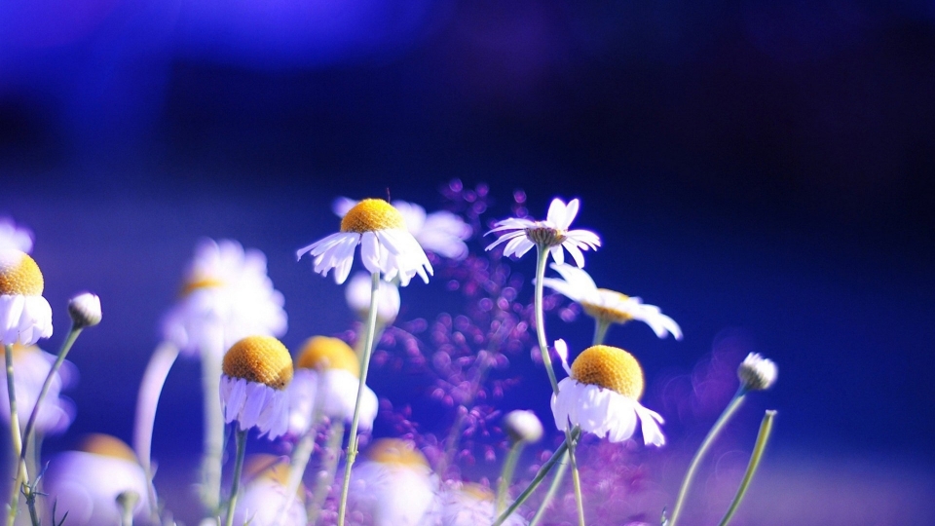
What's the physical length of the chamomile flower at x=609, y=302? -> Approximately 20 mm.
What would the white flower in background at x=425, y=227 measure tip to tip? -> Approximately 20 mm.
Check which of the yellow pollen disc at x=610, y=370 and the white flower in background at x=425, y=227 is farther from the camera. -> The white flower in background.
